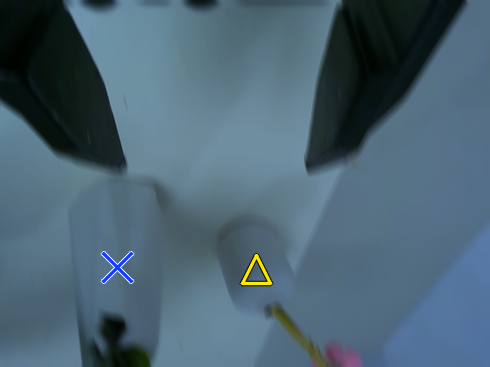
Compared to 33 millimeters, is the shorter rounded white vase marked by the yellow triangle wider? yes
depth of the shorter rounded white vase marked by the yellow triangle 312 millimeters
